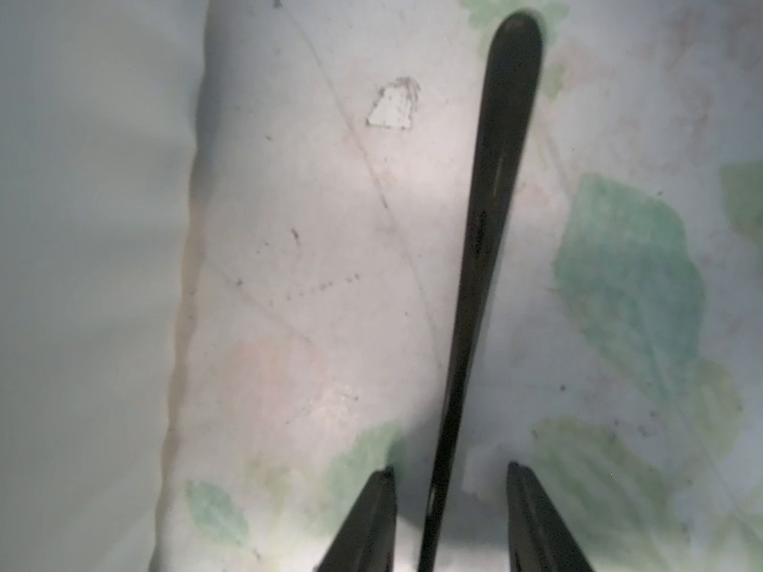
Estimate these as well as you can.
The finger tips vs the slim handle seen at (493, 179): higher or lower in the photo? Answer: Lower.
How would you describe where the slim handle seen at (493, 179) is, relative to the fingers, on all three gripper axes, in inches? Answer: Right by 0.4 inches, up by 2.6 inches and forward by 0.8 inches.
